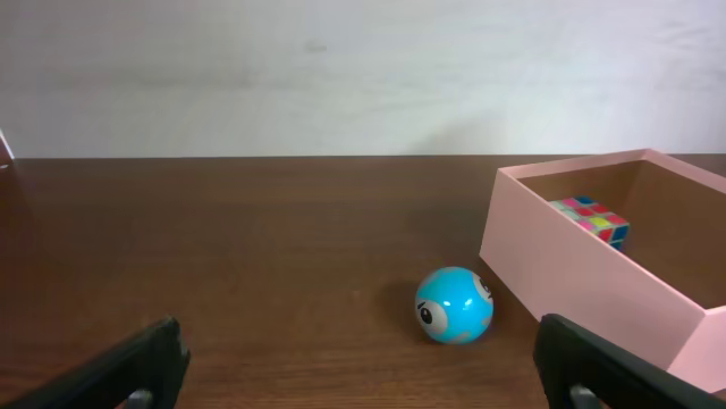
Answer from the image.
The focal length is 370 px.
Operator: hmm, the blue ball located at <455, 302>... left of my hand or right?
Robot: right
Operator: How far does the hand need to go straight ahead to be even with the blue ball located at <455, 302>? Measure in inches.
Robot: 5.4 in
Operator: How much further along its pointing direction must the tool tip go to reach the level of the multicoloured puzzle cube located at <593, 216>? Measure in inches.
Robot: 9.5 in
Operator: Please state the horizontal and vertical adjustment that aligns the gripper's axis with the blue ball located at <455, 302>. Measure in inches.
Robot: right by 2.6 in and down by 4.2 in
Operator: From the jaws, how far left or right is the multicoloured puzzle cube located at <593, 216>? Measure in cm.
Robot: right by 22.1 cm
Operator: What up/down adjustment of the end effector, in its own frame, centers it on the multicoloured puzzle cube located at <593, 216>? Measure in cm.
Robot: down by 9.2 cm
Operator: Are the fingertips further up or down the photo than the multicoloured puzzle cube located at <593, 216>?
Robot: down
